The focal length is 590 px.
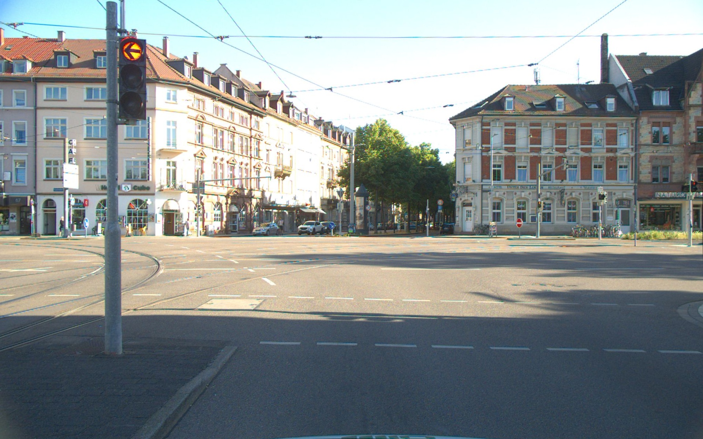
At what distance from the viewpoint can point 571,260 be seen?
20202 millimetres

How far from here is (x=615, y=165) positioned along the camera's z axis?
58.1m

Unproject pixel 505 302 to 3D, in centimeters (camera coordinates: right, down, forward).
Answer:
(268, 150, 1070)

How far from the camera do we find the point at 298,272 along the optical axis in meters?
15.2

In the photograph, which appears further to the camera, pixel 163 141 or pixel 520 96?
pixel 520 96

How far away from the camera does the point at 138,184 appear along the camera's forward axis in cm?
5713

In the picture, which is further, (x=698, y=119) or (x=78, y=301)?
(x=698, y=119)

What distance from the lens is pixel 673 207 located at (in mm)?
59145

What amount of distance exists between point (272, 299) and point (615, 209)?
179ft

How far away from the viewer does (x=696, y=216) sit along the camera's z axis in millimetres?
63596

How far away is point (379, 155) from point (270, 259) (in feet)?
163

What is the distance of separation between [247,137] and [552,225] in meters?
37.1

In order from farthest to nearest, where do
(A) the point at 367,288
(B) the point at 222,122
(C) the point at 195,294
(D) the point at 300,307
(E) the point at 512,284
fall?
(B) the point at 222,122 > (E) the point at 512,284 > (A) the point at 367,288 > (C) the point at 195,294 > (D) the point at 300,307

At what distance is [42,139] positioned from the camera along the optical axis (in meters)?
57.0

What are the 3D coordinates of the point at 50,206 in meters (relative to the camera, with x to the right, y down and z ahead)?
(-29.90, -0.85, 57.69)

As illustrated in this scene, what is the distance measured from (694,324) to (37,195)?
60013 millimetres

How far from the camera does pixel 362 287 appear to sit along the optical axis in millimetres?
12323

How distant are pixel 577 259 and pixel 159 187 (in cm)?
4534

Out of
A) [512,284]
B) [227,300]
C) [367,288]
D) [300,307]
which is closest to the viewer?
[300,307]

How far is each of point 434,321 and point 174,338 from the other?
3.68 metres

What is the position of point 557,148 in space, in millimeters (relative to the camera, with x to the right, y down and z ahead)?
(19632, -6298, 58128)

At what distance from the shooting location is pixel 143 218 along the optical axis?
62740 millimetres

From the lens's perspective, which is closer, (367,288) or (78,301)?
(78,301)
